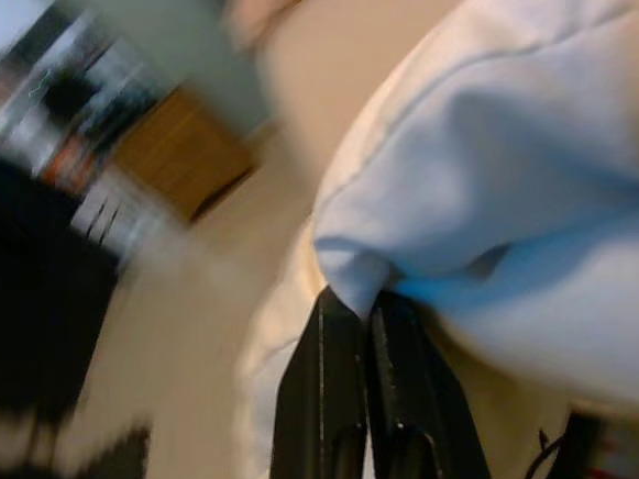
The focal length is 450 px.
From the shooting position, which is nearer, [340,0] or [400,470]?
[400,470]

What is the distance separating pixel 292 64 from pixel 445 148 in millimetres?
885

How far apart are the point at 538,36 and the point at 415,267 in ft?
0.134

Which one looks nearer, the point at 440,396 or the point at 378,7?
the point at 440,396

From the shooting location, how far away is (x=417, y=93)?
0.229ft

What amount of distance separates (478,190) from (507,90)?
0.015 metres

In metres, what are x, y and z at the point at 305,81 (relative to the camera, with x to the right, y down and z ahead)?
(-0.026, -0.287, 0.811)

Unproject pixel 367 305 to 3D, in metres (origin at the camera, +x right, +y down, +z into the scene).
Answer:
(0.009, 0.012, 0.082)

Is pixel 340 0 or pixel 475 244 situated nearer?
pixel 475 244

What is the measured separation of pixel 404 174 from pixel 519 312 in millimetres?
29

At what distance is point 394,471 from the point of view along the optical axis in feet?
0.224

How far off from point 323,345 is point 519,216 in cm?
3.8

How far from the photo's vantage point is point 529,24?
2.51 inches

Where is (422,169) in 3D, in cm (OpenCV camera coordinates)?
(1.7, -1.1, 7.2)

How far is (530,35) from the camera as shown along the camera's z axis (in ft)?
0.208

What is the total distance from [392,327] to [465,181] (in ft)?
0.090

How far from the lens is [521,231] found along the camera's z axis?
0.071 m

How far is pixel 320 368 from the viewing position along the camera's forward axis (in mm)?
73

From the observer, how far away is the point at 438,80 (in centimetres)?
6.7

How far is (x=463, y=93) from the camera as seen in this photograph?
65mm

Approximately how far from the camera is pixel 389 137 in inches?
2.91
